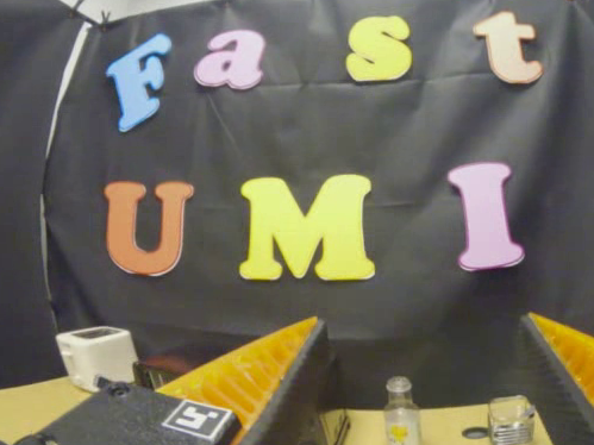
### In terms of depth, which comes first from the camera: point 508,248 or point 99,108?
(a) point 508,248 (b) point 99,108
a

### What is the depth value of point 237,152?
(a) 0.63 metres (b) 0.36 metres (c) 1.09 metres
c

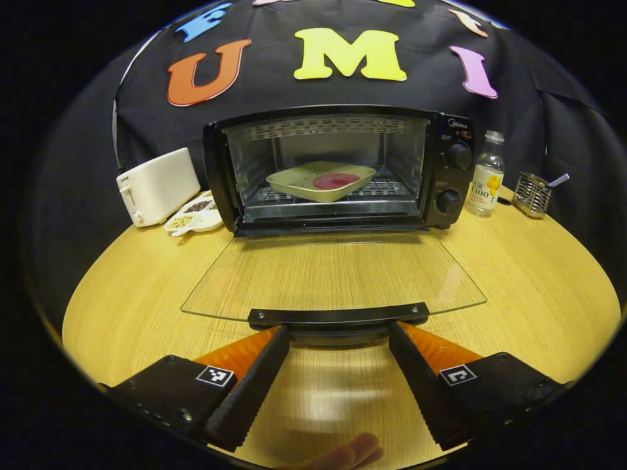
### In terms of depth, which comes first from the camera: point 181,204 or point 415,314?
(a) point 181,204 (b) point 415,314
b

### What is the depth value of point 513,304?
(a) 0.26 metres (b) 0.14 metres
b

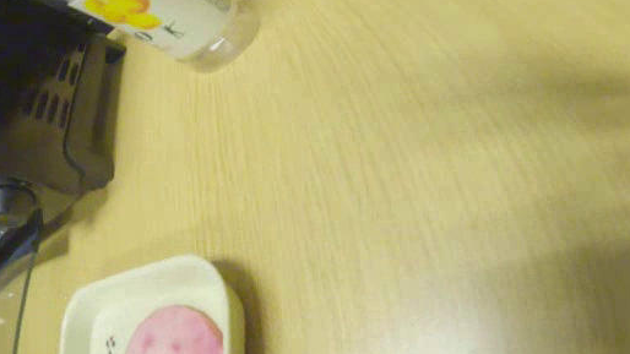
### In terms of depth, which comes first from the camera: point 233,77 or point 501,272?
(a) point 233,77 (b) point 501,272
b

### What is the depth value of point 289,9?
(a) 0.12 metres (b) 0.23 metres (c) 0.06 metres (d) 0.44 metres
b

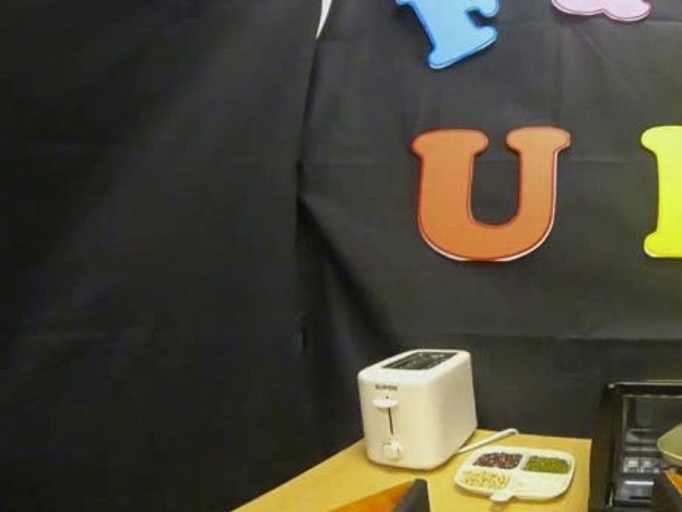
### In terms of depth, which comes first from the camera: point 182,176 or point 433,47?
(a) point 182,176 (b) point 433,47
a

### What is the depth value of point 555,172?
(a) 0.79 metres (b) 1.69 metres
a

